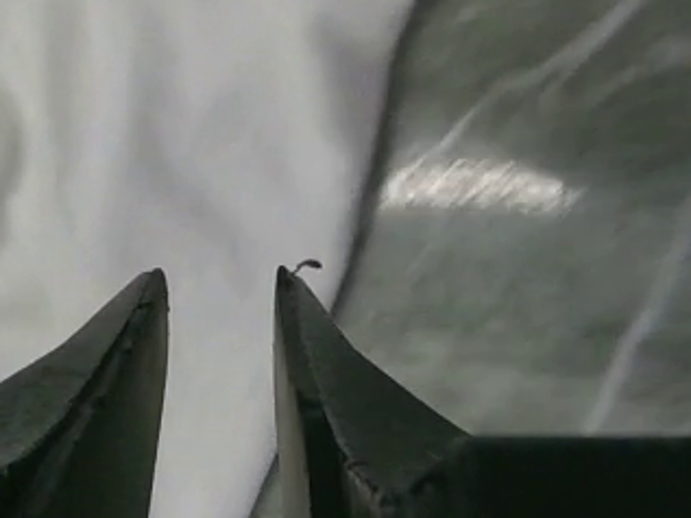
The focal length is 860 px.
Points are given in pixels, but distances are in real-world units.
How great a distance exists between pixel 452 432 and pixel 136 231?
146 millimetres

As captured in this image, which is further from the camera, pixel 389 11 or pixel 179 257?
pixel 179 257

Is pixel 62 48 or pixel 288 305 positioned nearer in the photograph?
pixel 288 305

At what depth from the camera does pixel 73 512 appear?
0.08 metres

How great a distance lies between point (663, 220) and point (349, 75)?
2.67 inches

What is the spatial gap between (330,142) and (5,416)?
113 millimetres

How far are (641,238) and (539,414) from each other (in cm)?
5.0

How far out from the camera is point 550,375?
19.8 cm

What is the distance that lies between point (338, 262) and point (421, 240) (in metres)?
0.02

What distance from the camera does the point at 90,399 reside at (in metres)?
0.09

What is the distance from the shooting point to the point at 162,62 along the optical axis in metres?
0.19

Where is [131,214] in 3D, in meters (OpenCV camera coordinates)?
(-0.054, -0.011, 0.214)

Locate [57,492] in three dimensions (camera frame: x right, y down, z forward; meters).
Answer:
(-0.024, 0.020, 0.071)

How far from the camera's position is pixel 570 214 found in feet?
0.59

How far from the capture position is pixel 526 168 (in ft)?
0.59

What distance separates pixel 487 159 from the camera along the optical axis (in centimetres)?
18.1

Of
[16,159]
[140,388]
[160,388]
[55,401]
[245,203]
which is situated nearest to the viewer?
[55,401]

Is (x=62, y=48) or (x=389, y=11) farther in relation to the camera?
(x=62, y=48)

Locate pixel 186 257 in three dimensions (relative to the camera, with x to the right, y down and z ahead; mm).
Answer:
(-40, 0, 212)

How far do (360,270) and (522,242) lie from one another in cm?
3.9

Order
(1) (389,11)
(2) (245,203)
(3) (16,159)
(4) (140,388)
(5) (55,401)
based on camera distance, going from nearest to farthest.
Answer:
(5) (55,401)
(4) (140,388)
(1) (389,11)
(2) (245,203)
(3) (16,159)

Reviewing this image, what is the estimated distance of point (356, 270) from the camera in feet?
0.67

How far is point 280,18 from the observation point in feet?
0.58
